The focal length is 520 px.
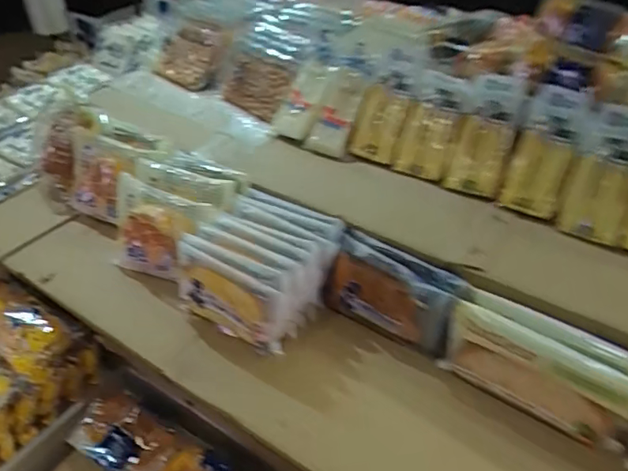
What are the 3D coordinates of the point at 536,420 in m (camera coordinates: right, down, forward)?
(0.225, 0.187, 0.522)

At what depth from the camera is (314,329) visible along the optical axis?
62.0 cm

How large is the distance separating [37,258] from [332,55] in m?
0.494

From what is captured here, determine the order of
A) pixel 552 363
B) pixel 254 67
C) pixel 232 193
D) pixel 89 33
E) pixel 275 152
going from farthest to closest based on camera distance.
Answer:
1. pixel 89 33
2. pixel 254 67
3. pixel 275 152
4. pixel 232 193
5. pixel 552 363

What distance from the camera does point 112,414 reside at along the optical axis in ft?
2.157

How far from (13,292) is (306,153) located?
0.446 m

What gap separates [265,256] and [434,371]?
225 mm

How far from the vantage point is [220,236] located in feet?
1.970

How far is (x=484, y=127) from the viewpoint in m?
0.622

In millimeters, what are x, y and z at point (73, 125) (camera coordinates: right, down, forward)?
(-348, -159, 746)

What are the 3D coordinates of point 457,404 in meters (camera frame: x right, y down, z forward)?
(0.149, 0.174, 0.534)

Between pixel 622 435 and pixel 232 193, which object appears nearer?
pixel 622 435

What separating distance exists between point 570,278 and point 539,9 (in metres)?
0.333

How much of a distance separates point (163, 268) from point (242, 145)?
0.214 meters

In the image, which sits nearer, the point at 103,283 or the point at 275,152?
the point at 103,283

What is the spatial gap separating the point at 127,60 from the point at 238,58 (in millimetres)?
386

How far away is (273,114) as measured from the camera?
2.586ft

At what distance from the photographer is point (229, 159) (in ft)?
2.429

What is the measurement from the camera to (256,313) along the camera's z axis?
554 millimetres

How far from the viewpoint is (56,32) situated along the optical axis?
4.950 ft

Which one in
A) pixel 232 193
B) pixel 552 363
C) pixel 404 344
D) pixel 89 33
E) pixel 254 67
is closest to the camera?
pixel 552 363

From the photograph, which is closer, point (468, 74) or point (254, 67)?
point (468, 74)

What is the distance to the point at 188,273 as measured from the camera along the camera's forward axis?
586 mm
